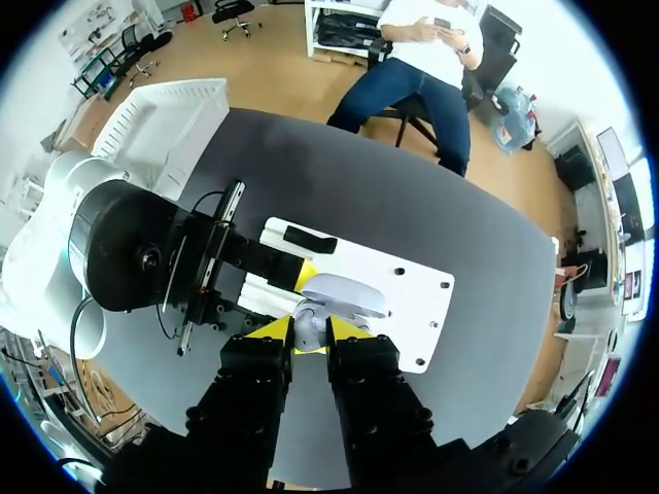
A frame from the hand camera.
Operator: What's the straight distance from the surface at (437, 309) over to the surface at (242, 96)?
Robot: Around 1.719 metres.
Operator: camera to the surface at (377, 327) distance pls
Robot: It's roughly 0.275 metres from the lens.
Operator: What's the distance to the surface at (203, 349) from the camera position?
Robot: The surface at (203, 349) sits about 0.272 metres away.
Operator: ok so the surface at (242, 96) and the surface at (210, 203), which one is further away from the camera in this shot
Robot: The farther one is the surface at (242, 96).
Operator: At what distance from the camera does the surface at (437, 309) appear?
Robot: Maybe 0.279 metres.
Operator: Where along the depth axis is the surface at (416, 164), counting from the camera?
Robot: Maybe 0.334 metres.
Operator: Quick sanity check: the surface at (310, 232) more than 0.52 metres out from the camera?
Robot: no
